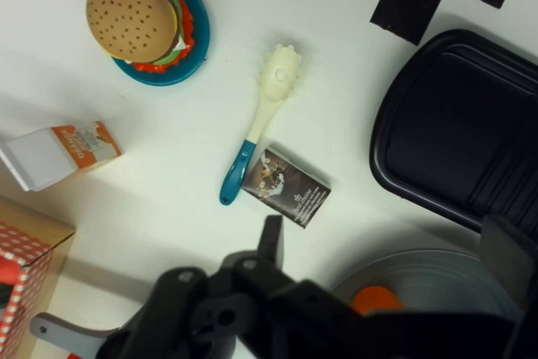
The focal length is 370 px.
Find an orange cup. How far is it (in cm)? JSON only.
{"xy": [376, 298], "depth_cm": 35.8}
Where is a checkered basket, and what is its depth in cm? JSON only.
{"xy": [30, 293], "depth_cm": 31.4}
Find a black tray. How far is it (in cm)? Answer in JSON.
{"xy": [477, 124], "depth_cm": 34.1}
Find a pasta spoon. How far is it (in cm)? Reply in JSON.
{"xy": [263, 112], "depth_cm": 34.4}
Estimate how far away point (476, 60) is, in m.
0.322
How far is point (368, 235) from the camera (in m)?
0.380
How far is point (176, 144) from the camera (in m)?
0.361
